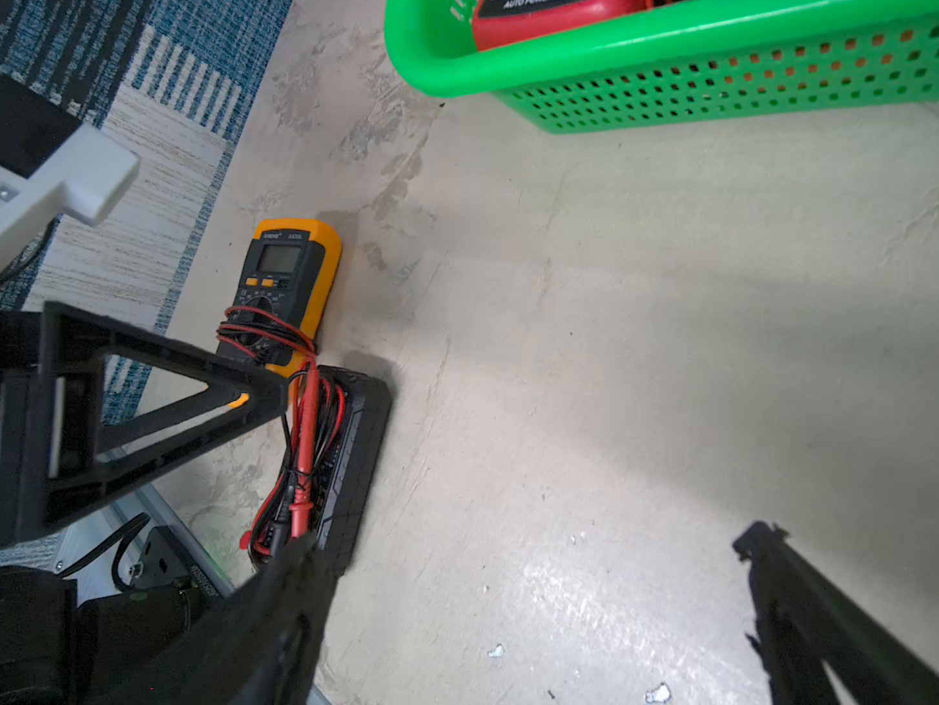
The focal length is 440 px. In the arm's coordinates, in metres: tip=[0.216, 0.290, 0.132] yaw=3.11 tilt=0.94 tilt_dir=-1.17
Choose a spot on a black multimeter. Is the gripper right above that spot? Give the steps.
Black multimeter: at (352, 460)
Going straight down, the gripper lands at: (670, 527)
Error right in the picture ≈ -0.183 m
Error up in the picture ≈ 0.027 m
Picture right, in the arm's axes = (cos(yaw), sin(yaw)) = (cos(3.11), sin(3.11)) = (-1.000, 0.032)
Picture up, in the arm's axes = (-sin(yaw), cos(yaw)) = (-0.032, -1.000)
Move = error right · picture right + error up · picture up = -0.183 · (-1.000, 0.032) + 0.027 · (-0.032, -1.000) = (0.182, -0.033) m
Target = tip + move = (0.216, 0.290) + (0.182, -0.033) = (0.398, 0.257) m
Length of the move = √(0.182² + (-0.033)²) = 0.185 m
Lined up (within 0.02 m)? 0.185 ≥ 0.02, so no
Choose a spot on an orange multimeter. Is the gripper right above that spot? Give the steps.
Orange multimeter: at (288, 280)
Going straight down, the gripper lands at: (670, 527)
Error right in the picture ≈ -0.264 m
Error up in the picture ≈ 0.151 m
Picture right, in the arm's axes = (cos(yaw), sin(yaw)) = (cos(3.11), sin(3.11)) = (-1.000, 0.032)
Picture up, in the arm's axes = (-sin(yaw), cos(yaw)) = (-0.032, -1.000)
Move = error right · picture right + error up · picture up = -0.264 · (-1.000, 0.032) + 0.151 · (-0.032, -1.000) = (0.259, -0.159) m
Target = tip + move = (0.216, 0.290) + (0.259, -0.159) = (0.475, 0.131) m
Length of the move = √(0.259² + (-0.159)²) = 0.304 m
Lined up (within 0.02 m)? 0.304 ≥ 0.02, so no
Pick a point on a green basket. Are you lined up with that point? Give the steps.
Green basket: at (795, 2)
Going straight down, the gripper lands at: (670, 527)
Error right in the picture ≈ 0.072 m
Error up in the picture ≈ 0.131 m
Picture right, in the arm's axes = (cos(yaw), sin(yaw)) = (cos(3.11), sin(3.11)) = (-1.000, 0.032)
Picture up, in the arm's axes = (-sin(yaw), cos(yaw)) = (-0.032, -1.000)
Move = error right · picture right + error up · picture up = 0.072 · (-1.000, 0.032) + 0.131 · (-0.032, -1.000) = (-0.076, -0.129) m
Target = tip + move = (0.216, 0.290) + (-0.076, -0.129) = (0.140, 0.161) m
Length of the move = √((-0.076)² + (-0.129)²) = 0.150 m
Lined up (within 0.02 m)? 0.150 ≥ 0.02, so no
